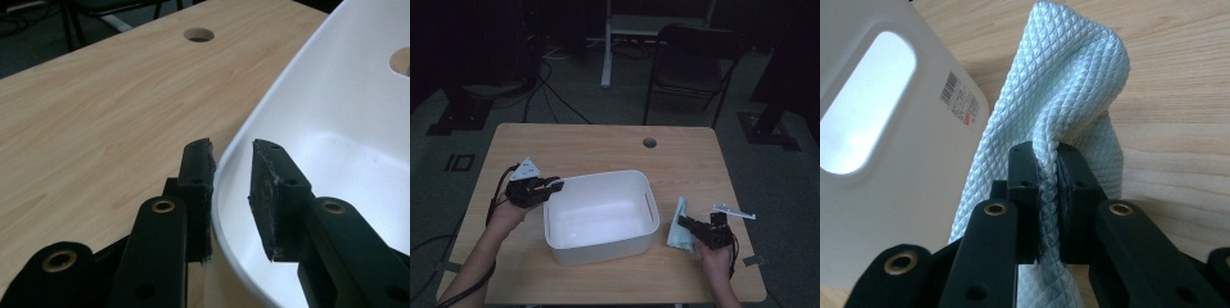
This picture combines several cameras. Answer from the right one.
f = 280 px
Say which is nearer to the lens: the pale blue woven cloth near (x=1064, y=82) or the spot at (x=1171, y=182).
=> pale blue woven cloth near (x=1064, y=82)
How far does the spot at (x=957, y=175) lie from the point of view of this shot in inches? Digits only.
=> 8.4
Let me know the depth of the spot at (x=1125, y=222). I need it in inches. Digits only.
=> 2.6
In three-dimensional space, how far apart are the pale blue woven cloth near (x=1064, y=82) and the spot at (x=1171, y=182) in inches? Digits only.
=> 3.4
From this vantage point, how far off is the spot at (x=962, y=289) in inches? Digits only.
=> 1.9
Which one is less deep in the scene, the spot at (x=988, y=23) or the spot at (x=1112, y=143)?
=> spot at (x=1112, y=143)
